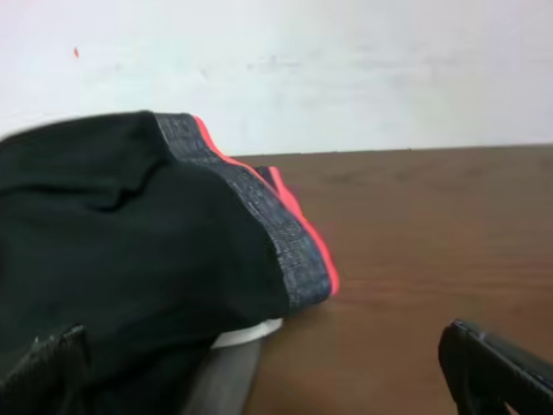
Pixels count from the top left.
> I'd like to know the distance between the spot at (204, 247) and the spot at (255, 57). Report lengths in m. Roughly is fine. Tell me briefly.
The spot at (204, 247) and the spot at (255, 57) are 0.41 meters apart.
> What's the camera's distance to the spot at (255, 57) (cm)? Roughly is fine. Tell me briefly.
Seen from the camera, the spot at (255, 57) lies at a depth of 54 centimeters.
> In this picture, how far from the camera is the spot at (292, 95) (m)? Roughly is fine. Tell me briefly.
The spot at (292, 95) has a depth from the camera of 0.58 meters.
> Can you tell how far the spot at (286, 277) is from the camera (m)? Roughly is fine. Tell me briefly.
Measured from the camera, the spot at (286, 277) is 0.22 meters away.
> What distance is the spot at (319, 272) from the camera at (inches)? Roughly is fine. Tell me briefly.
The spot at (319, 272) appears at a camera distance of 9 inches.
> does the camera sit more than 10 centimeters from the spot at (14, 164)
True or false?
True
